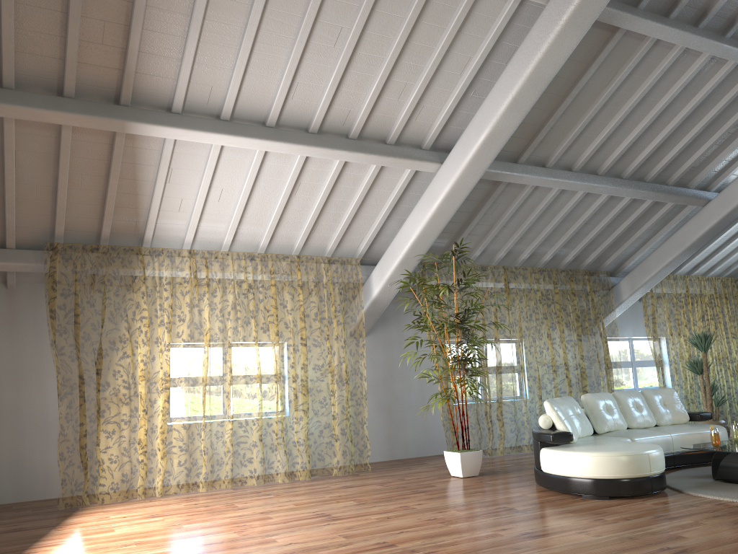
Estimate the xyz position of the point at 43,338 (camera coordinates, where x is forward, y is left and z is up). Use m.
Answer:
(6.96, 3.54, -0.67)

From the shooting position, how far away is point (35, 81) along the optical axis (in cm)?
508

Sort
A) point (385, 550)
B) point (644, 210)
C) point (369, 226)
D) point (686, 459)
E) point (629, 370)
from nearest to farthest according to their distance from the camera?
point (385, 550) < point (686, 459) < point (369, 226) < point (644, 210) < point (629, 370)

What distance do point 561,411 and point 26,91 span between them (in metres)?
5.34

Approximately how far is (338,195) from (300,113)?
4.25 feet

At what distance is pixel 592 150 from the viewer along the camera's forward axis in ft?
24.5

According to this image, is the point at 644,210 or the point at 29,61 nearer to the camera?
the point at 29,61

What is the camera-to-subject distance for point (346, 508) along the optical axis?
211 inches

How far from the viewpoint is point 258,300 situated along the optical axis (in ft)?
44.6

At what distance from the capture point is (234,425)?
12.9m

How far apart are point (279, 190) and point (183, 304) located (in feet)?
25.8

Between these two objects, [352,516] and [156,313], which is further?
[156,313]

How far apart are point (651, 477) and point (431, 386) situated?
164 inches

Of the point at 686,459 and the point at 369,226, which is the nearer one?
the point at 686,459

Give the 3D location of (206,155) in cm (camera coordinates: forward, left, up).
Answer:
(614, 156, 117)

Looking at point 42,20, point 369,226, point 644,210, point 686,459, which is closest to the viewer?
point 42,20

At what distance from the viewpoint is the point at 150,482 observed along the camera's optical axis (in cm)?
1303

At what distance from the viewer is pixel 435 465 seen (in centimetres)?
781

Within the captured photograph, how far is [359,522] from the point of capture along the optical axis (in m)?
4.76

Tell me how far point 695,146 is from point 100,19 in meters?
6.92

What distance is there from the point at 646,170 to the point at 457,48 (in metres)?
3.70

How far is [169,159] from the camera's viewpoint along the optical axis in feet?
19.6

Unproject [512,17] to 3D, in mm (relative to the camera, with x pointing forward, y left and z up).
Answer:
(5724, -1288, 2320)
